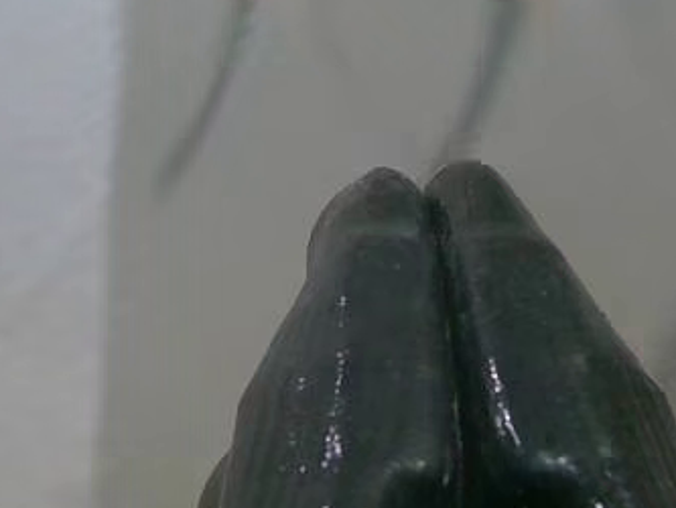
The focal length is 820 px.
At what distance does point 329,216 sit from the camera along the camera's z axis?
9.1 centimetres

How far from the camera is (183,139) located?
0.587 ft

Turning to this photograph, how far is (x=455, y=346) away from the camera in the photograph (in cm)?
6.8

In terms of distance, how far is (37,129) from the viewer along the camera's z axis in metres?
0.22

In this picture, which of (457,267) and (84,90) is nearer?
(457,267)

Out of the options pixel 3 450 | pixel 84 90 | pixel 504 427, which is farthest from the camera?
pixel 3 450

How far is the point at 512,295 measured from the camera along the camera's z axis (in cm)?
6.9

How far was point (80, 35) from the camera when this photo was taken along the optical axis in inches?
7.92

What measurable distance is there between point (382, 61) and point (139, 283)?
0.09m

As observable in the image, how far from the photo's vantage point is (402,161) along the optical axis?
141 mm

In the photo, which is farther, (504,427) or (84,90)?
(84,90)

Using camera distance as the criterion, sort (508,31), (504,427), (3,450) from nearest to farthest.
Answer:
(504,427) < (508,31) < (3,450)

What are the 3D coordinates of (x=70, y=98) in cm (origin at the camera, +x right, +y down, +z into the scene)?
(-6.9, -4.0, 20.7)

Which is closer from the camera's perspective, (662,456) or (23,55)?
(662,456)

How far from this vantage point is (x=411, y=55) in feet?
0.45

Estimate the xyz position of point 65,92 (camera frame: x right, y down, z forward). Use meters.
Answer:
(-0.070, -0.042, 0.208)

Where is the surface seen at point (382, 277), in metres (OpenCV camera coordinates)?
(0.004, 0.002, 0.070)

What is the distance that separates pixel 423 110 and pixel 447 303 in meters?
0.07

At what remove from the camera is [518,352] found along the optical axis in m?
0.07

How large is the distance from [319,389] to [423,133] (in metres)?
0.08

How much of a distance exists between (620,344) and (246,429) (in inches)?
1.26

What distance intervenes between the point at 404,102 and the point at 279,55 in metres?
0.03
